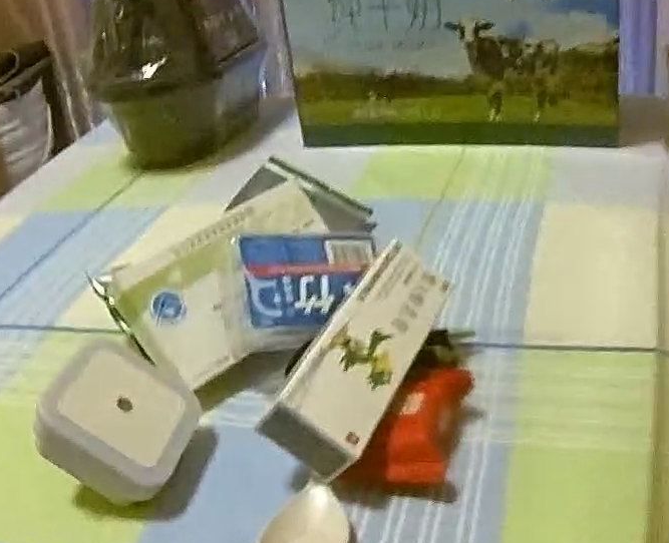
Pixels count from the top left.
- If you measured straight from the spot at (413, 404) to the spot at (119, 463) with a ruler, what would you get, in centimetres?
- 12.4 centimetres or so.
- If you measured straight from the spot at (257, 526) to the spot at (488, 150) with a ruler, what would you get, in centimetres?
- 41.7 centimetres or so.
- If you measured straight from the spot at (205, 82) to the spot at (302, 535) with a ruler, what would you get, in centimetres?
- 46.3 centimetres or so.
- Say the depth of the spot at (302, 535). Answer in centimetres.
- About 27.2 centimetres.
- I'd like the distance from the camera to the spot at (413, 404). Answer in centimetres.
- That's 30.9 centimetres.
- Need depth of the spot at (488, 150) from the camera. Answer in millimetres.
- It's about 617 millimetres away.
